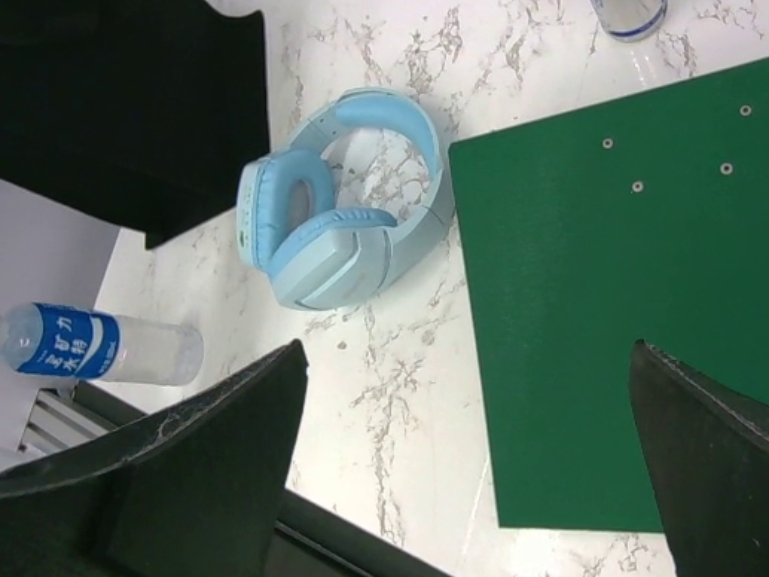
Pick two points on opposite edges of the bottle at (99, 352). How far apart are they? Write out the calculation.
True span ≈ 5.9 cm
Endpoints: (98, 378), (103, 314)
Span in pixels = sqrt((103 - 98)^2 + (378 - 314)^2) = 64 px
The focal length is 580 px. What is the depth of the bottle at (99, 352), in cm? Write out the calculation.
Depth = focal length * true span / span in pixels = 580 * 5.9 / 64 = 53.5 cm
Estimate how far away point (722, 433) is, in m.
0.09
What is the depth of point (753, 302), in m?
0.34
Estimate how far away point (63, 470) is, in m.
0.07
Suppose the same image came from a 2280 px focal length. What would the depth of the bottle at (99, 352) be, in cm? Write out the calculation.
Depth = focal length * true span / span in pixels = 2280 * 5.9 / 64 = 210.2 cm
